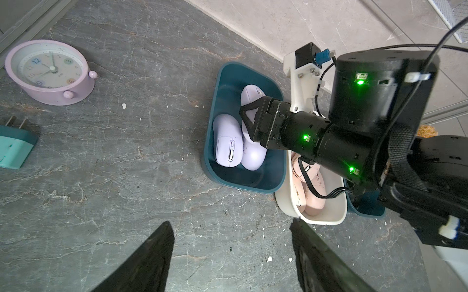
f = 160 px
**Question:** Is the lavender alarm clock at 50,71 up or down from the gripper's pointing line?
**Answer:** up

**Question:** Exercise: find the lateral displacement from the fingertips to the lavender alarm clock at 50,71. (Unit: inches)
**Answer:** left: 10.7 in

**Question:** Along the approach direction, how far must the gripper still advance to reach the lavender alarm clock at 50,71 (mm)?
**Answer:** 198 mm

